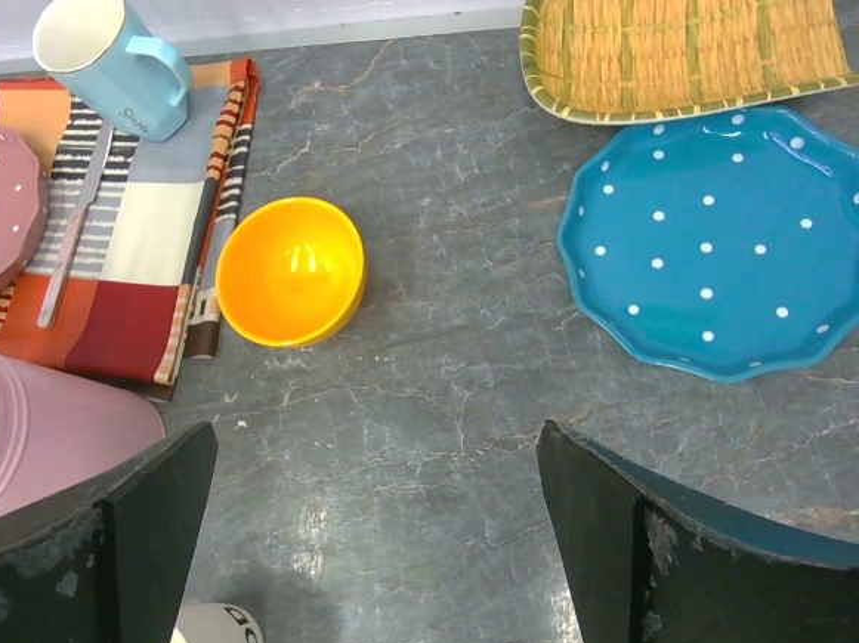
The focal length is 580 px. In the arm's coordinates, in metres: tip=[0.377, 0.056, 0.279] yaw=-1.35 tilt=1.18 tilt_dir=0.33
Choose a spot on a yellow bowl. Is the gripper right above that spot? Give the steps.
Yellow bowl: at (292, 265)
Spot straight below the gripper: (473, 497)
Error right in the picture ~ -0.126 m
Error up in the picture ~ 0.173 m
Picture right, in the arm's axes = (cos(yaw), sin(yaw)) = (cos(-1.35), sin(-1.35)) = (0.219, -0.976)
Picture up, in the arm's axes = (-sin(yaw), cos(yaw)) = (0.976, 0.219)
Move = error right * picture right + error up * picture up = -0.126 * (0.219, -0.976) + 0.173 * (0.976, 0.219) = (0.141, 0.161) m
Goal = tip + move = (0.377, 0.056) + (0.141, 0.161) = (0.518, 0.217) m
Distance to move = sqrt(0.141**2 + 0.161**2) = 0.214 m
Lined up (within 0.02 m)? 0.214 >= 0.02, so no
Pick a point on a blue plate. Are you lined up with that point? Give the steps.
Blue plate: at (708, 235)
Spot straight below the gripper: (473, 497)
Error right in the picture ~ 0.169 m
Error up in the picture ~ 0.168 m
Picture right, in the arm's axes = (cos(yaw), sin(yaw)) = (cos(-1.35), sin(-1.35)) = (0.219, -0.976)
Picture up, in the arm's axes = (-sin(yaw), cos(yaw)) = (0.976, 0.219)
Move = error right * picture right + error up * picture up = 0.169 * (0.219, -0.976) + 0.168 * (0.976, 0.219) = (0.201, -0.128) m
Goal = tip + move = (0.377, 0.056) + (0.201, -0.128) = (0.578, -0.072) m
Distance to move = sqrt(0.201**2 + (-0.128)**2) = 0.238 m
Lined up (within 0.02 m)? 0.238 >= 0.02, so no
